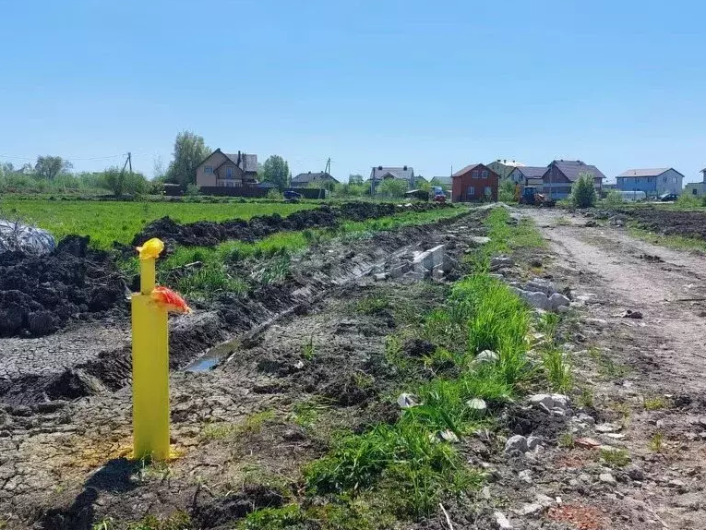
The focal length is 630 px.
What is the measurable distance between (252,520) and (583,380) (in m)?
4.11

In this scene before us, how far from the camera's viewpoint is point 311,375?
632 centimetres

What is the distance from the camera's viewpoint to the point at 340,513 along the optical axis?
361 centimetres

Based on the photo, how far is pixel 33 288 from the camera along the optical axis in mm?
9685

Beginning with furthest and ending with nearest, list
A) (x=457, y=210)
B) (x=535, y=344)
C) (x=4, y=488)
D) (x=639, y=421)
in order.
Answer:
(x=457, y=210)
(x=535, y=344)
(x=639, y=421)
(x=4, y=488)

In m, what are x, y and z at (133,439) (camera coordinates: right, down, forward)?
(-1.61, 1.29, 4.64)

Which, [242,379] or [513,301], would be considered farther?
[513,301]

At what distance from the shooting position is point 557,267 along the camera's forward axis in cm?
1529

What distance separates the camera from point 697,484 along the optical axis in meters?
4.19

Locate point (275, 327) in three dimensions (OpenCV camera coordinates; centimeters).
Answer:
(-115, 93, 938)

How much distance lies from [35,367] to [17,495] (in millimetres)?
3381

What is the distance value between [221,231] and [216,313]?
1023 centimetres

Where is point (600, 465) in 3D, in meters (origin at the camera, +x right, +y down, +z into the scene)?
(1.77, 1.44, 4.43)

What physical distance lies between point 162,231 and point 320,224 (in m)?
10.1

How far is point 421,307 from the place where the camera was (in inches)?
380

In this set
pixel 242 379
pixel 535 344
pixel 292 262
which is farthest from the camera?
pixel 292 262

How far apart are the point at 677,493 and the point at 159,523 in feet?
10.7

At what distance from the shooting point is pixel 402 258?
1680cm

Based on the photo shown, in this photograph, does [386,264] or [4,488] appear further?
[386,264]

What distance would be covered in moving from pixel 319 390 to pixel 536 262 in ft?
36.1

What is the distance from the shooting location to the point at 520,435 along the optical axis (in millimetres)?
4883

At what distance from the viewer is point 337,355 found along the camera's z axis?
703 cm
